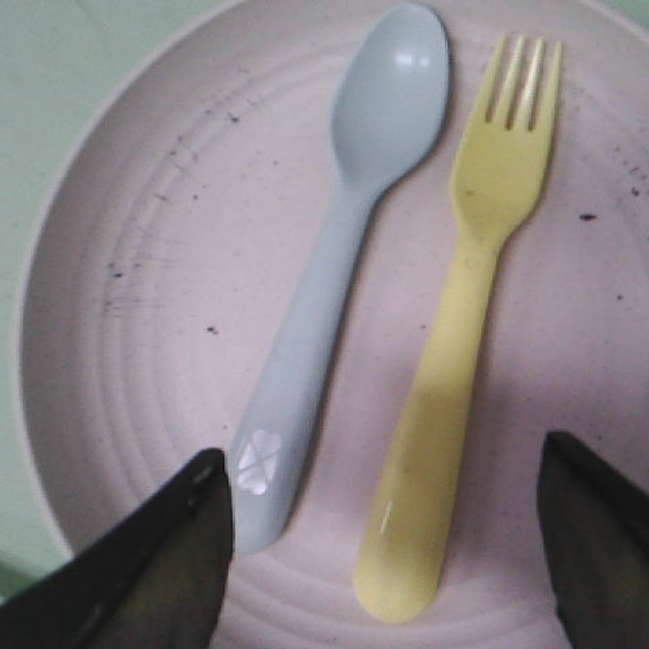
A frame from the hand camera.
* **the fork side-to-side offset from the fingertips:** right 2.2 cm
* **fingers to the fork forward along the gripper's axis:** 6.8 cm
